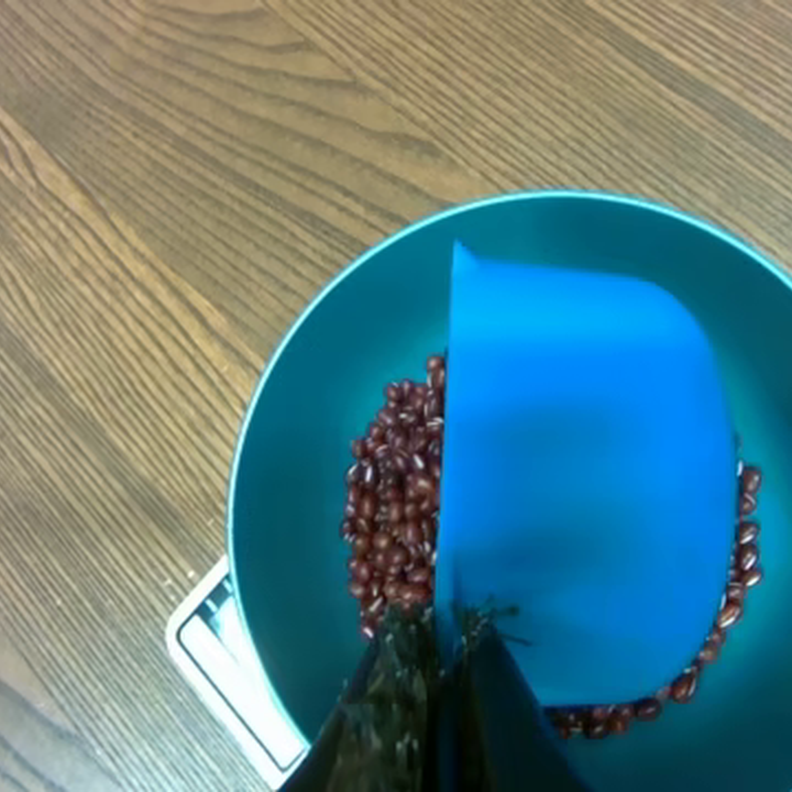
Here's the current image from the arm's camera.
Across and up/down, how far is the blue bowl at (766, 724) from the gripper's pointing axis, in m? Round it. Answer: The gripper should go 0.08 m right and 0.08 m down.
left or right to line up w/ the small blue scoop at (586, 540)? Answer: Going by the photo, right.
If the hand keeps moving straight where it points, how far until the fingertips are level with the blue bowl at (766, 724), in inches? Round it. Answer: I'd say 2 in.
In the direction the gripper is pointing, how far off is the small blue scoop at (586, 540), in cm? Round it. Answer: Estimated 1 cm.
